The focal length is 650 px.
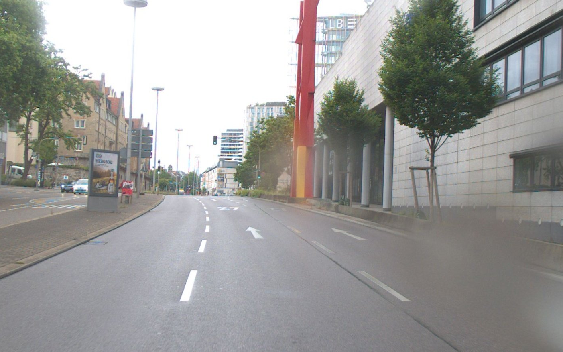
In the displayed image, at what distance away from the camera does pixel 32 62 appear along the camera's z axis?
148ft

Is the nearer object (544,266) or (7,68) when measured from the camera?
(544,266)

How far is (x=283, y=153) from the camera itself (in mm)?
67139

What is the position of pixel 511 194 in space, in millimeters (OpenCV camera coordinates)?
(8890, 699, 25244)

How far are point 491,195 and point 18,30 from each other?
36.8 meters

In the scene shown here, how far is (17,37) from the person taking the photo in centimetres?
4066

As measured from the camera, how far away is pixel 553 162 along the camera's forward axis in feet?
89.3

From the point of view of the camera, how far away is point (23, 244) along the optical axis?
1382 centimetres

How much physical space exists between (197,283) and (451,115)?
13.4 meters

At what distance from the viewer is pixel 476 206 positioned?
2870 cm

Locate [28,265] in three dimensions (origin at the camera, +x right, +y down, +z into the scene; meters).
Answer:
(-4.40, 1.49, 11.16)

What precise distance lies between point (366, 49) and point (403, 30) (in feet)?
104

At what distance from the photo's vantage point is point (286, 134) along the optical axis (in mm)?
65137

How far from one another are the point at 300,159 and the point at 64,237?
3480cm

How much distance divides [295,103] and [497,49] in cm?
2789

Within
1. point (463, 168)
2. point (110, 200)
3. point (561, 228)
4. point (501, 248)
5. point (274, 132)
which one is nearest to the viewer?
point (501, 248)

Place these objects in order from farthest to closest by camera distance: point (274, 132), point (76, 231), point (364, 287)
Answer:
point (274, 132), point (76, 231), point (364, 287)

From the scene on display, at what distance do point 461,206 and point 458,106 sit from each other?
10405mm

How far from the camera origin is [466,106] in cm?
2123

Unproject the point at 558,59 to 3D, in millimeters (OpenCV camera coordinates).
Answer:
(9940, -3988, 23567)

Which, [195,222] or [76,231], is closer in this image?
[76,231]

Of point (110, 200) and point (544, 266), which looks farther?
point (110, 200)

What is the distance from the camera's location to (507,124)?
2575 cm
